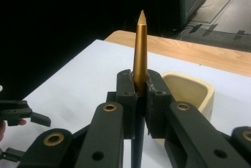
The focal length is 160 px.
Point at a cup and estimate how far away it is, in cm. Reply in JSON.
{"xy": [191, 91], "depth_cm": 24.0}
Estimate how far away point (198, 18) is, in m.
1.741
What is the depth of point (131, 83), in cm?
9.6
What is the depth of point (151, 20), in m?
1.459
